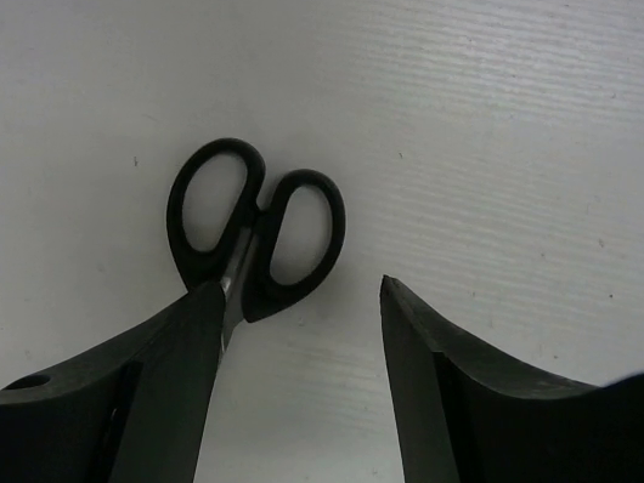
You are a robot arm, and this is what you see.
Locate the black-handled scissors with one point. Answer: [249, 231]
